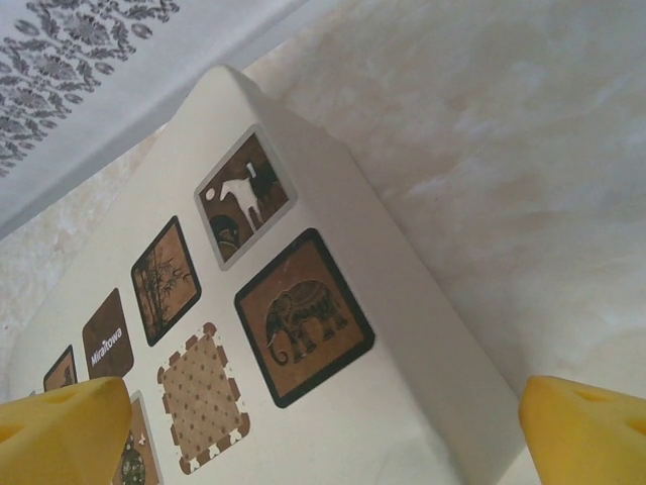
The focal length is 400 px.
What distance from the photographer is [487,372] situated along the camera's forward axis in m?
0.15

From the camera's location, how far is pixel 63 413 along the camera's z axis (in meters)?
0.07

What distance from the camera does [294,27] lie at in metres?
0.27

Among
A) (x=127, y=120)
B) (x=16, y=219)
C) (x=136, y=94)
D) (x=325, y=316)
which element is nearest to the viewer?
(x=325, y=316)

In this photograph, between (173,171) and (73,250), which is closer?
(173,171)

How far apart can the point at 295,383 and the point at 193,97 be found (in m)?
0.12

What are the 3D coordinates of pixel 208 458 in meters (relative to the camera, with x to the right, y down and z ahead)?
(-0.037, 0.069, 0.128)

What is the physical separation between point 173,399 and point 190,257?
0.05 metres

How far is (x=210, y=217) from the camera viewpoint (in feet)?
0.47

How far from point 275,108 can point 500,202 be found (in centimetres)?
10.1

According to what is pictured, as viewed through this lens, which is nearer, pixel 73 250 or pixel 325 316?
pixel 325 316

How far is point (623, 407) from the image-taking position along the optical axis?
73mm

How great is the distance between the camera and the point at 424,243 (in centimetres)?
18.5

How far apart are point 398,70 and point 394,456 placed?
0.600ft

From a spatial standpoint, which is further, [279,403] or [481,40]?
[481,40]

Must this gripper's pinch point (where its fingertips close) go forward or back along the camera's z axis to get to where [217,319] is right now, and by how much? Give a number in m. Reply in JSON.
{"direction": "forward", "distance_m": 0.041}

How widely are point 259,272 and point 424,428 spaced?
0.213 feet

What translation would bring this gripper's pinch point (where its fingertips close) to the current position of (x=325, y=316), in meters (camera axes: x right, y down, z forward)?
(0.000, -0.016, 0.016)

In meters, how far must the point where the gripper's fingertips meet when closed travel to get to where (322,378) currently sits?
0.01

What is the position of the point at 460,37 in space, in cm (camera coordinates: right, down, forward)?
(6.6, -9.9, 18.8)

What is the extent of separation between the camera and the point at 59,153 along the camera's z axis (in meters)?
0.45

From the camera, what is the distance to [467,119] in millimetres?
180

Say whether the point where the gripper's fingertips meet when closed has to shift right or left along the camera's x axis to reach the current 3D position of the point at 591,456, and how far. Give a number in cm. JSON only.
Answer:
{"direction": "right", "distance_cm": 4.8}

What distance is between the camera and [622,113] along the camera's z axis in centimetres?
14.5

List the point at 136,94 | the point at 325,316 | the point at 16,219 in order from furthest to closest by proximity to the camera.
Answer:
the point at 16,219, the point at 136,94, the point at 325,316

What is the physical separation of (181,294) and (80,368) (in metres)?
0.09

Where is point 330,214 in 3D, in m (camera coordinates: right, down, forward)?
(0.002, -0.010, 0.121)
